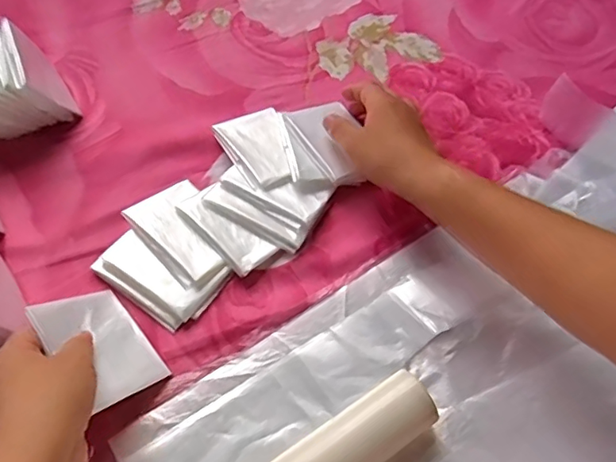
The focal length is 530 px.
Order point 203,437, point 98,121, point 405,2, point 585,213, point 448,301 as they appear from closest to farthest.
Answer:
point 203,437, point 448,301, point 585,213, point 98,121, point 405,2

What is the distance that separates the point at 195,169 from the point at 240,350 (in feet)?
0.562

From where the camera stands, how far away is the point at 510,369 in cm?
37.5

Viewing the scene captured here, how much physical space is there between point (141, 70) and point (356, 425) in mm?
391

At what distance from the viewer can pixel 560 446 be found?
0.355 metres

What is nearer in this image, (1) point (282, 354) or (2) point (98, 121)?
(1) point (282, 354)

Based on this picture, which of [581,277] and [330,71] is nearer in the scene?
[581,277]

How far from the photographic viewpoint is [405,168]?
1.271 ft

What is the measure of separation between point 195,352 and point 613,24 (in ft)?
1.764

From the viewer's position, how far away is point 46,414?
0.897ft

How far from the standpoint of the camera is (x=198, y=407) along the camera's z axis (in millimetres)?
366

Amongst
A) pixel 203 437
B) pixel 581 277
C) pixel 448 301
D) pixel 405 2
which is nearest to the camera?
pixel 581 277

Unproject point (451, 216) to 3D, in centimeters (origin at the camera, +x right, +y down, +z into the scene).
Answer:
(9.9, -1.0, 36.8)

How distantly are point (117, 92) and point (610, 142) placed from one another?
17.64 inches

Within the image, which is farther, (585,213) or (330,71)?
(330,71)

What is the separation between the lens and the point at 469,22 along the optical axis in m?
0.570

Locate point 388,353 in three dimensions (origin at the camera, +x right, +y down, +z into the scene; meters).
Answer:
(0.058, 0.089, 0.385)

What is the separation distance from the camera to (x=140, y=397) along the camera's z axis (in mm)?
367

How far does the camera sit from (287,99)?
508 mm

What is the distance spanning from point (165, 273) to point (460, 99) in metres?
0.319

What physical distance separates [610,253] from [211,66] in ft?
1.275

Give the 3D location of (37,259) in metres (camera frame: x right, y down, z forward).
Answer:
(-0.213, 0.022, 0.421)

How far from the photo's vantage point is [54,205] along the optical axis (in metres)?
0.448
